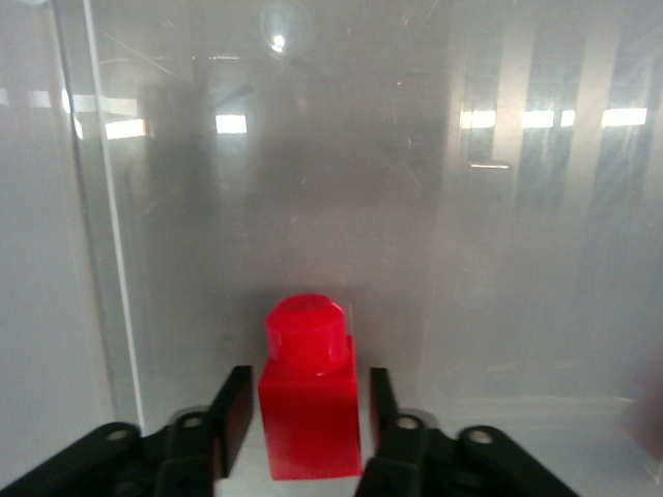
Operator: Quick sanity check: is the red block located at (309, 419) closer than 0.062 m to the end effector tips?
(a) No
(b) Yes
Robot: (b)
